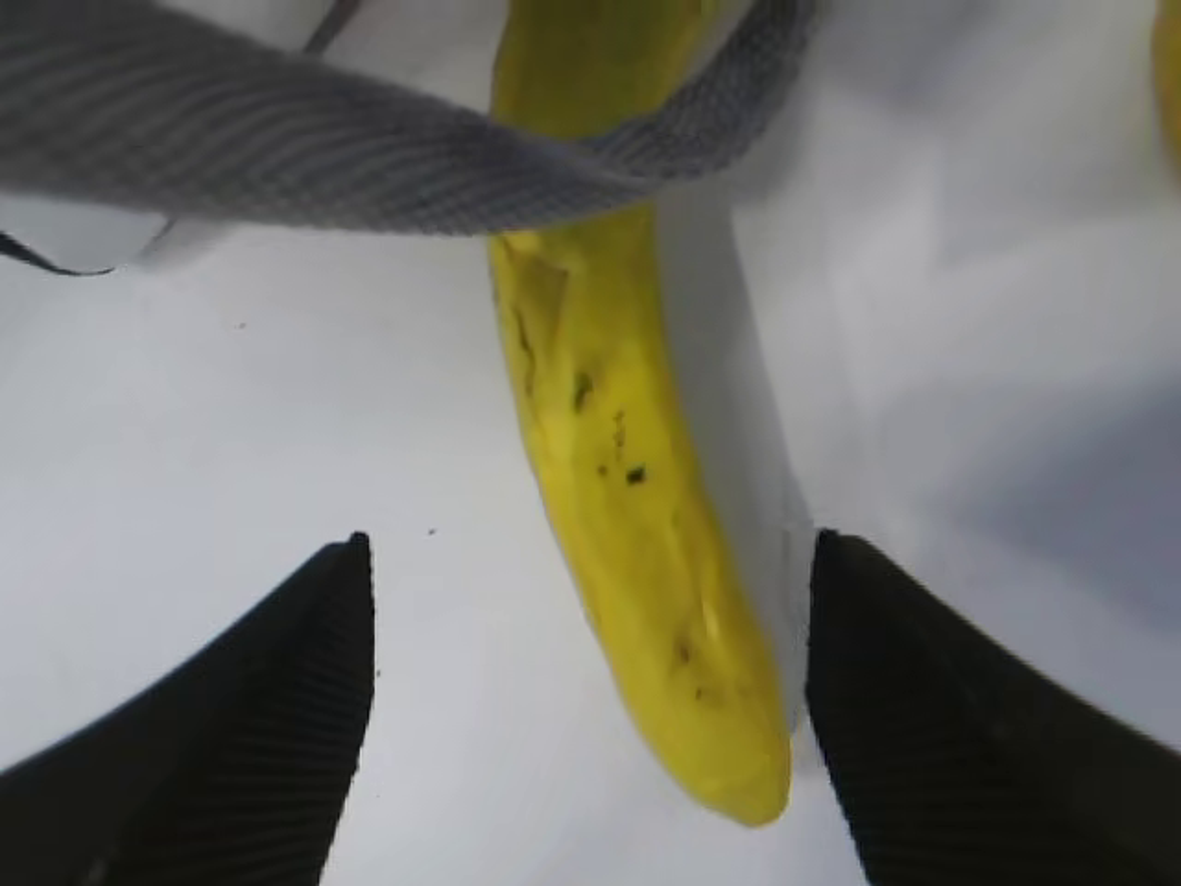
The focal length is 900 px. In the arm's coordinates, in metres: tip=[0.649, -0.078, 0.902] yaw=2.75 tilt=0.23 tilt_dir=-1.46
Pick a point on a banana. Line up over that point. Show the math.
Banana: pixel (608, 425)
Where the gripper would land: (610, 485)
Offset right in the picture ≈ -0.001 m
Offset up in the picture ≈ 0.012 m
Picture right, in the arm's axes = (cos(yaw), sin(yaw)) = (cos(2.75), sin(2.75)) = (-0.924, 0.382)
Picture up, in the arm's axes = (-sin(yaw), cos(yaw)) = (-0.382, -0.924)
Move = offset right × picture right + offset up × picture up = -0.001 × (-0.924, 0.382) + 0.012 × (-0.382, -0.924) = (-0.004, -0.011) m
Target = tip + move = (0.649, -0.078) + (-0.004, -0.011) = (0.645, -0.089) m
Length of the move = √((-0.004)² + (-0.011)²) = 0.012 m
Already lined up (within 0.02 m)? 0.012 < 0.02, so yes
